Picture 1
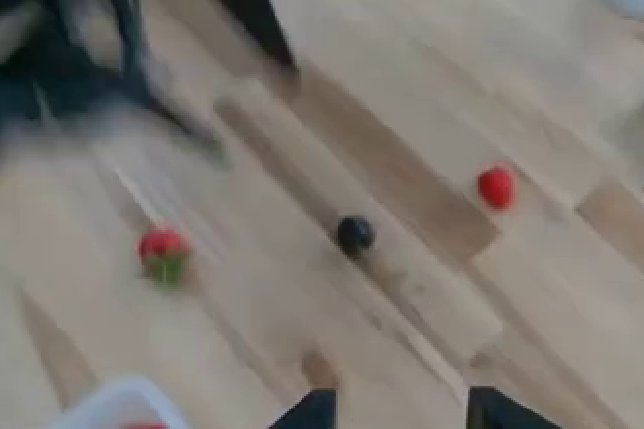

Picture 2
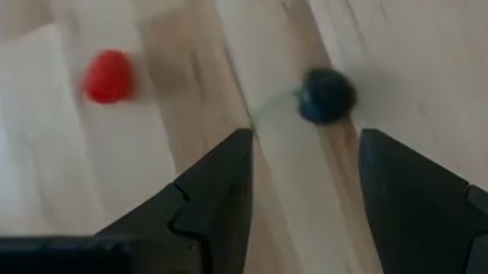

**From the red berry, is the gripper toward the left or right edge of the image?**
right

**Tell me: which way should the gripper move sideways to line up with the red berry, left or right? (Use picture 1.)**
right

